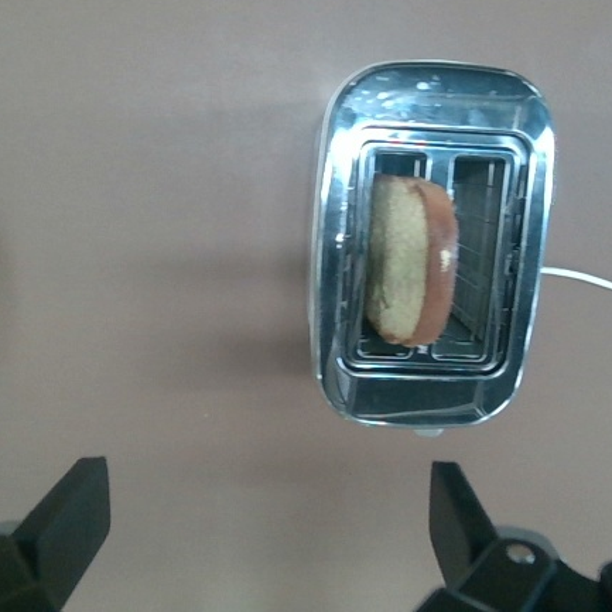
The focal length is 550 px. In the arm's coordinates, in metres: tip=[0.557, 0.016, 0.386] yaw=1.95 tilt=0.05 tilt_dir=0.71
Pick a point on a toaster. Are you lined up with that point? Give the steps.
Toaster: pixel (414, 395)
Where the gripper would land: (290, 271)
Offset right in the picture ~ 0.088 m
Offset up in the picture ~ -0.061 m
Picture right, in the arm's axes = (cos(yaw), sin(yaw)) = (cos(1.95), sin(1.95)) = (-0.370, 0.929)
Picture up, in the arm's axes = (-sin(yaw), cos(yaw)) = (-0.929, -0.370)
Move = offset right * picture right + offset up * picture up = 0.088 * (-0.370, 0.929) + (-0.061) * (-0.929, -0.370) = (0.024, 0.104) m
New position = tip + move = (0.557, 0.016) + (0.024, 0.104) = (0.581, 0.120) m
Distance to move = sqrt(0.024**2 + 0.104**2) = 0.107 m
Lined up (within 0.02 m)? 0.107 >= 0.02, so no
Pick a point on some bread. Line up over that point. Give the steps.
Bread: pixel (406, 281)
Where the gripper would land: (290, 271)
Offset right in the picture ~ 0.074 m
Offset up in the picture ~ 0.026 m
Picture right, in the arm's axes = (cos(yaw), sin(yaw)) = (cos(1.95), sin(1.95)) = (-0.370, 0.929)
Picture up, in the arm's axes = (-sin(yaw), cos(yaw)) = (-0.929, -0.370)
Move = offset right * picture right + offset up * picture up = 0.074 * (-0.370, 0.929) + 0.026 * (-0.929, -0.370) = (-0.052, 0.059) m
New position = tip + move = (0.557, 0.016) + (-0.052, 0.059) = (0.505, 0.075) m
Distance to move = sqrt((-0.052)**2 + 0.059**2) = 0.079 m
Lined up before moving (within 0.02 m)? 0.079 >= 0.02, so no
